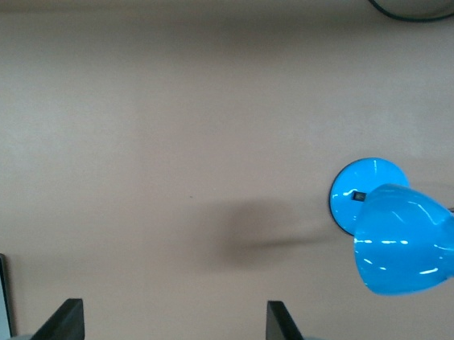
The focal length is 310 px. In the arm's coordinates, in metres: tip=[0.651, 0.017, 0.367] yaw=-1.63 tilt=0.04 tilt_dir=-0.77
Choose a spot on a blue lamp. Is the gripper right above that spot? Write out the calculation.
Blue lamp: pixel (402, 231)
Spot straight below the gripper: (185, 209)
Offset right in the image ≈ 0.213 m
Offset up in the image ≈ 0.010 m, ignoring height (the point only appears below the landing spot because of the viewpoint)
Image right, in the arm's axes = (cos(yaw), sin(yaw)) = (cos(-1.63), sin(-1.63)) = (-0.059, -0.998)
Image up, in the arm's axes = (-sin(yaw), cos(yaw)) = (0.998, -0.059)
Move = offset right × image right + offset up × image up = 0.213 × (-0.059, -0.998) + 0.010 × (0.998, -0.059) = (-0.003, -0.213) m
Target = tip + move = (0.651, 0.017) + (-0.003, -0.213) = (0.648, -0.196) m
Length of the move = √((-0.003)² + (-0.213)²) = 0.213 m
Lined up (within 0.02 m)? 0.213 ≥ 0.02, so no
